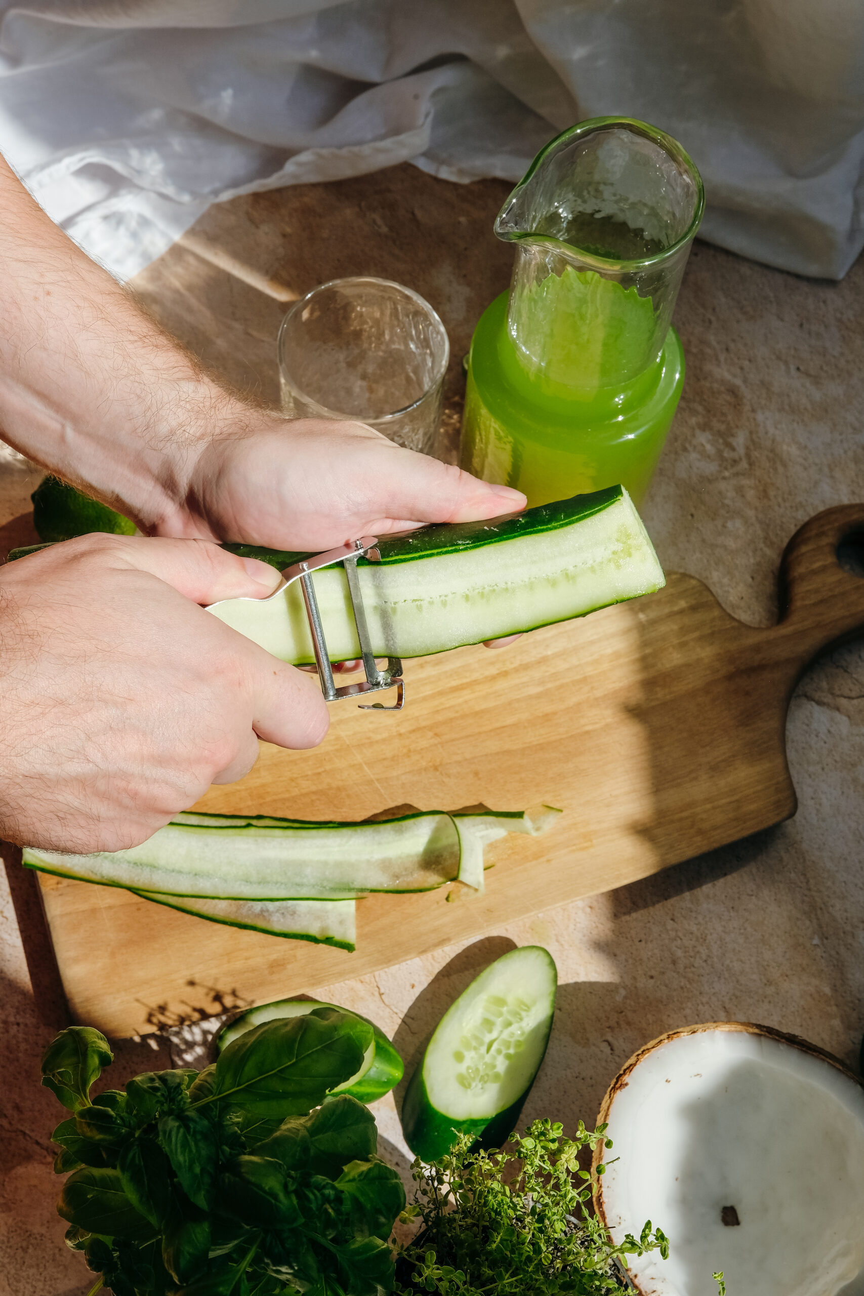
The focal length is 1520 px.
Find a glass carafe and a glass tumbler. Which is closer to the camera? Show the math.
Glass carafe: pixel (586, 315), depth ≈ 61.1 cm
Glass tumbler: pixel (365, 359), depth ≈ 74.4 cm
Depths: 61.1 < 74.4
Answer: glass carafe
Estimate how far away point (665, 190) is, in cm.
61.6
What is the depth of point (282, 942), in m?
0.630
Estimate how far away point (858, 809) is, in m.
0.692
